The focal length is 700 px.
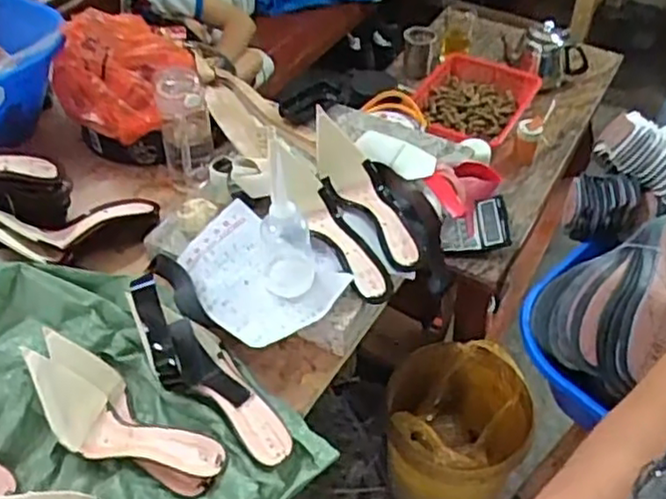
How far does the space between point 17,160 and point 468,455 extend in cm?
90.0

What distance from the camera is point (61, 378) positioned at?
0.742 meters

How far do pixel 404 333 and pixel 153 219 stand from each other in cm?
71.3

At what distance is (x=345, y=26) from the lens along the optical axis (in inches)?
93.26

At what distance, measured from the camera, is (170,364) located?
2.454ft

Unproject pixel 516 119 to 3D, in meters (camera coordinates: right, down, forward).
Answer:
(0.389, -0.277, 1.482)

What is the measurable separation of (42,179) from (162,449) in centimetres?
40.7

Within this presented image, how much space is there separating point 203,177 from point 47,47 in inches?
12.11

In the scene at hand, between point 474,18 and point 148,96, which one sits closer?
point 148,96

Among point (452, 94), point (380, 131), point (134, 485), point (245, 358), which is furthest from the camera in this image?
point (452, 94)

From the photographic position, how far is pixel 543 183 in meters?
1.404

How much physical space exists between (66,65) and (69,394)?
0.526 meters

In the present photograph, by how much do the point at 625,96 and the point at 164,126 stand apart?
6.009 ft

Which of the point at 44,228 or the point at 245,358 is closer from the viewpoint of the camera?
the point at 245,358

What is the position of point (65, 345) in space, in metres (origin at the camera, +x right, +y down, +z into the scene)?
(-0.290, 0.104, 0.756)

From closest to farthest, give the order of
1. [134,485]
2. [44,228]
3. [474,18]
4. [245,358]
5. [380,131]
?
[134,485], [245,358], [44,228], [380,131], [474,18]

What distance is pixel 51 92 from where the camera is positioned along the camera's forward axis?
1.135 meters

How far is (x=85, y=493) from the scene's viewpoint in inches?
28.02

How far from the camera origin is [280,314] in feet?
2.668

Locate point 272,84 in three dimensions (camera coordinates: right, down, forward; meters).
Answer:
(-0.157, -0.431, 1.825)

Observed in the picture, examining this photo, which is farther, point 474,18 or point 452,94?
point 474,18

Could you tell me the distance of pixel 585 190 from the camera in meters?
1.126

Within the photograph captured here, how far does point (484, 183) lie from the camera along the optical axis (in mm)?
980
